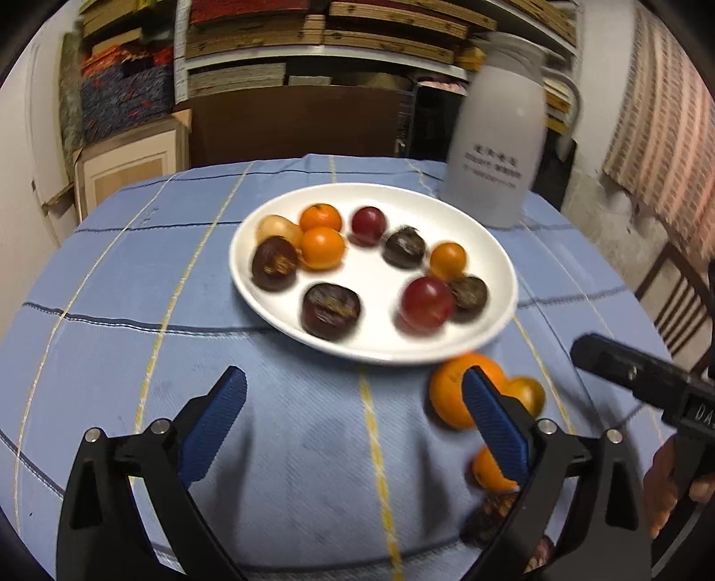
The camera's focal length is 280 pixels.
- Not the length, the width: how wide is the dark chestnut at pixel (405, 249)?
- It's about 38 mm across.
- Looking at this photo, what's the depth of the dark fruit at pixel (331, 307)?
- Around 179 mm.
